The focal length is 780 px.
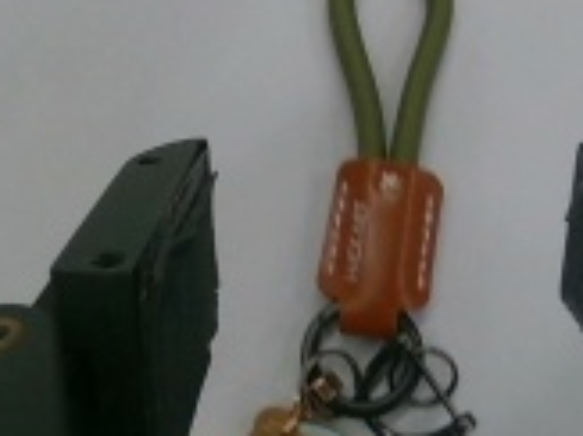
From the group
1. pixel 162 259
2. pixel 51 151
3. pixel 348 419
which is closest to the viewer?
pixel 162 259

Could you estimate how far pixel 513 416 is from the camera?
0.178m

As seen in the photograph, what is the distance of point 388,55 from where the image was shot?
0.198 meters

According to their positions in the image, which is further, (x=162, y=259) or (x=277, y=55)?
(x=277, y=55)

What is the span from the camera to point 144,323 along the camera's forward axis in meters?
0.080

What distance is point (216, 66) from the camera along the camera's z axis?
19.9 cm

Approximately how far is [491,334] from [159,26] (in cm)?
11.4

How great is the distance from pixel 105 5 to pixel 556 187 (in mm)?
124

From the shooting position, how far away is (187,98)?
0.198 metres

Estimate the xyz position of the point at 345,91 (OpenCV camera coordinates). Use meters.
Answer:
(0.014, -0.032, 0.197)

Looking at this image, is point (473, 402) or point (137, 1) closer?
point (473, 402)

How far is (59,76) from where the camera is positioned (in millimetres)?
200

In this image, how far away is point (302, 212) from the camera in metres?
0.191

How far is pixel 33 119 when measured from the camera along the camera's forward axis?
198 millimetres

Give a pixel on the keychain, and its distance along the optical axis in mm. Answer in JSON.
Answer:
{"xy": [384, 230], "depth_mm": 175}

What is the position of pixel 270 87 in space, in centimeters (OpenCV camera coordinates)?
(-0.5, -3.3, 19.8)

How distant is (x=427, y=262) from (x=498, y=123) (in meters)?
0.045
